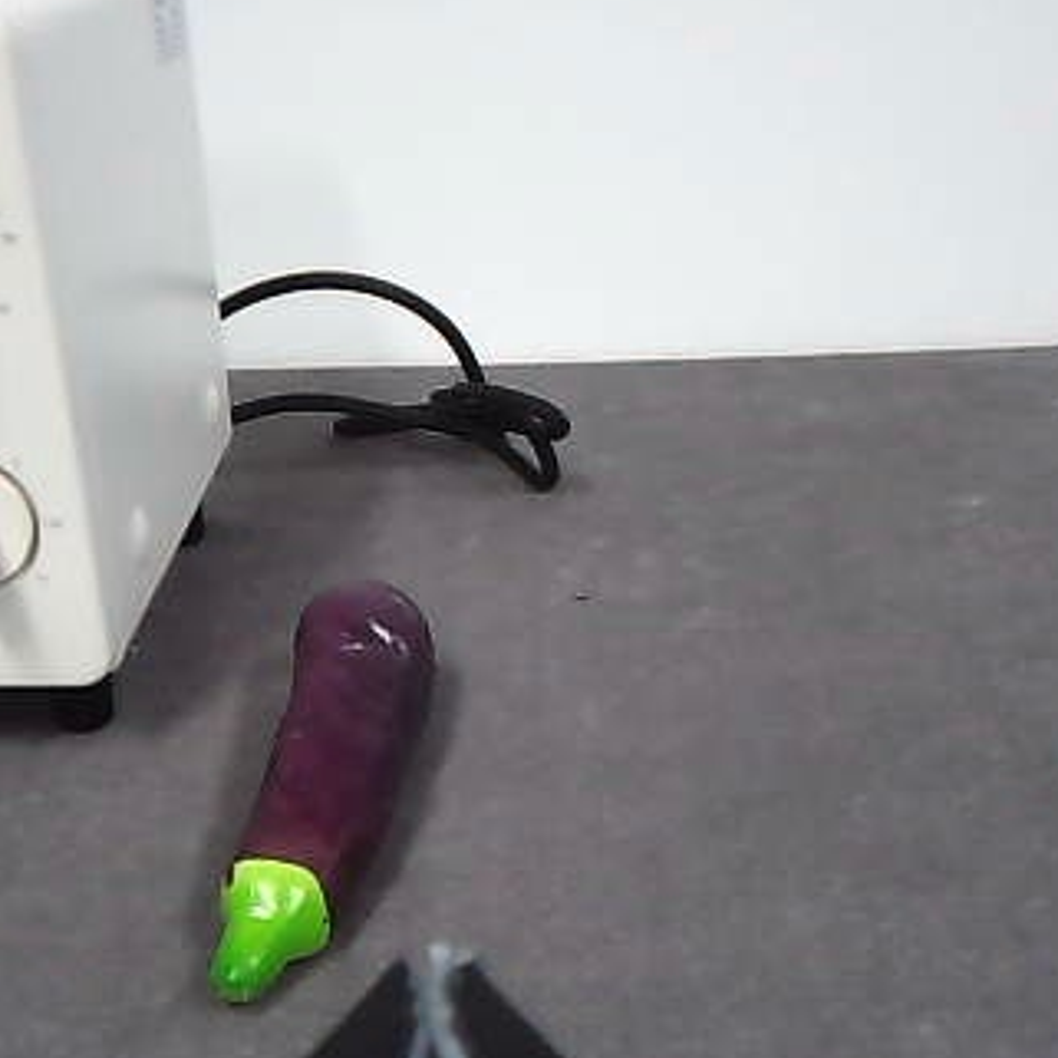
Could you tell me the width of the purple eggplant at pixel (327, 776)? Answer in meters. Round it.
Around 0.03 m, I'd say.

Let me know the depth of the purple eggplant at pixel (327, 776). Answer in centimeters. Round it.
Looks like 38 cm.

